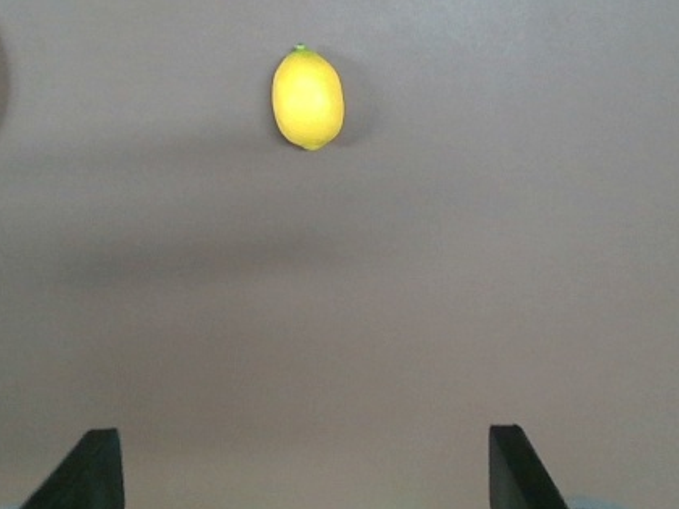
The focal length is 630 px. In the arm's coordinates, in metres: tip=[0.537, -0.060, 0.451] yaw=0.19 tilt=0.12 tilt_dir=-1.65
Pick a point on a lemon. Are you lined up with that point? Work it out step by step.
Lemon: at (306, 83)
Where the gripper would land: (347, 160)
Error right in the picture ≈ -0.032 m
Error up in the picture ≈ 0.076 m
Picture right, in the arm's axes = (cos(yaw), sin(yaw)) = (cos(0.19), sin(0.19)) = (0.982, 0.189)
Picture up, in the arm's axes = (-sin(yaw), cos(yaw)) = (-0.189, 0.982)
Move = error right · picture right + error up · picture up = -0.032 · (0.982, 0.189) + 0.076 · (-0.189, 0.982) = (-0.046, 0.069) m
Goal = tip + move = (0.537, -0.060) + (-0.046, 0.069) = (0.491, 0.009) m
Length of the move = √((-0.046)² + 0.069²) = 0.083 m
Lined up (within 0.02 m)? 0.083 ≥ 0.02, so no
